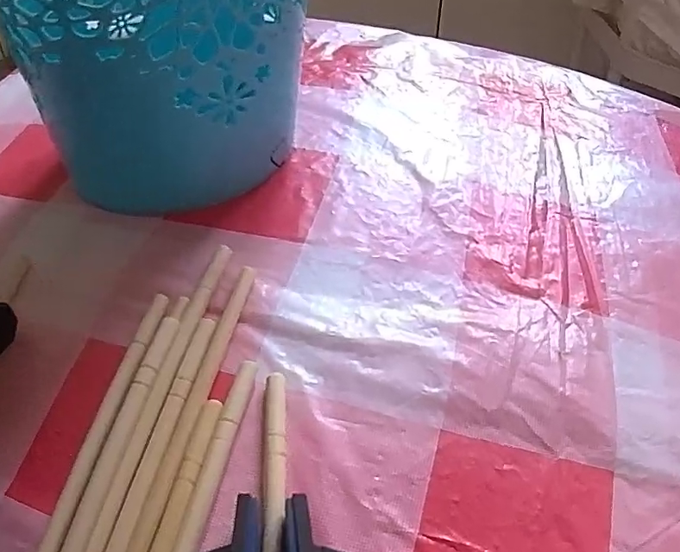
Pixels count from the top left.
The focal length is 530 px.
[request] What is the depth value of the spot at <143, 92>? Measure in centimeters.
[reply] The depth of the spot at <143, 92> is 15.1 cm.
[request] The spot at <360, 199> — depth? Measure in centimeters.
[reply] The spot at <360, 199> has a depth from the camera of 20.2 cm.
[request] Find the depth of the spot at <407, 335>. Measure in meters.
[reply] The z-distance from the camera to the spot at <407, 335> is 0.160 m.
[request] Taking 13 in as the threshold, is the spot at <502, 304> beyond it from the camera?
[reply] nope
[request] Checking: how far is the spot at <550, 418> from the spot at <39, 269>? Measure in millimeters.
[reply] The 3D distance between the spot at <550, 418> and the spot at <39, 269> comes to 180 mm.
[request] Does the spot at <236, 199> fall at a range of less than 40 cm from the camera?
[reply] yep
